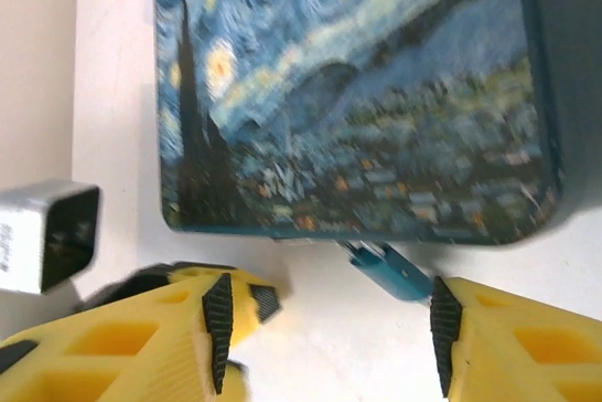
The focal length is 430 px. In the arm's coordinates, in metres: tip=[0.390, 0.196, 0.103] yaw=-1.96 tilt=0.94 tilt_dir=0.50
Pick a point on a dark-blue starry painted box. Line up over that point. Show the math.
Dark-blue starry painted box: pixel (393, 61)
Going straight down, the gripper lands at: (512, 247)
Gap right in the image ≈ 0.005 m (measured parallel to the ground, though from here the point appears left of the landing spot)
Gap up in the image ≈ 0.053 m
Image right, in the arm's axes = (cos(yaw), sin(yaw)) = (cos(-1.96), sin(-1.96)) = (-0.379, -0.925)
Image up, in the arm's axes = (-sin(yaw), cos(yaw)) = (0.925, -0.379)
Move = gap right * image right + gap up * image up = 0.005 * (-0.379, -0.925) + 0.053 * (0.925, -0.379) = (0.047, -0.025) m
Target = tip + move = (0.390, 0.196) + (0.047, -0.025) = (0.437, 0.171) m
Distance to move = sqrt(0.047^2 + (-0.025)^2) = 0.053 m
Already lined up (within 0.02 m)? 0.053 >= 0.02, so no
